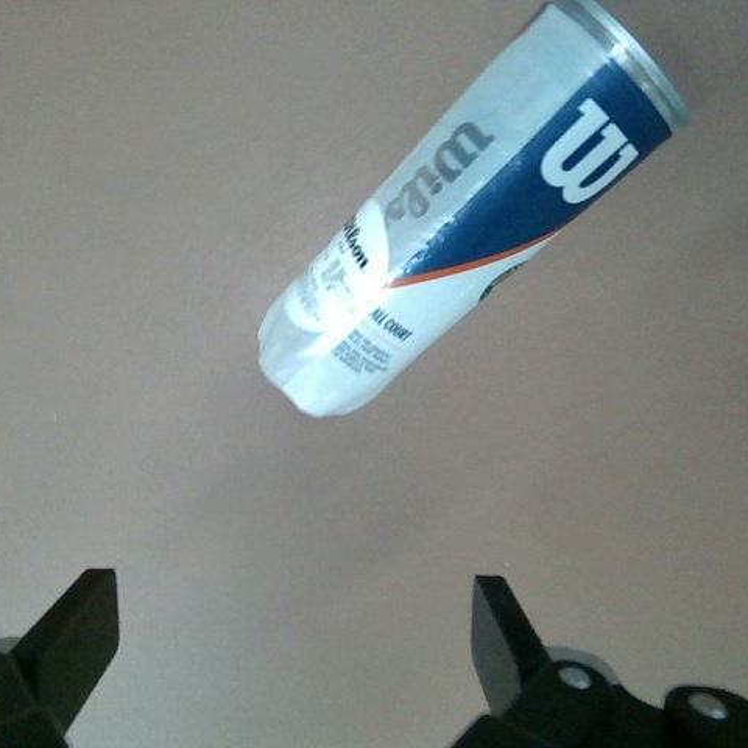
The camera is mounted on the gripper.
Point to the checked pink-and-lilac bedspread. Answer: This photo doesn't show any checked pink-and-lilac bedspread.
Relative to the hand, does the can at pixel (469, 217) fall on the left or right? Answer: Compared with the jaws, the can at pixel (469, 217) is off to the right.
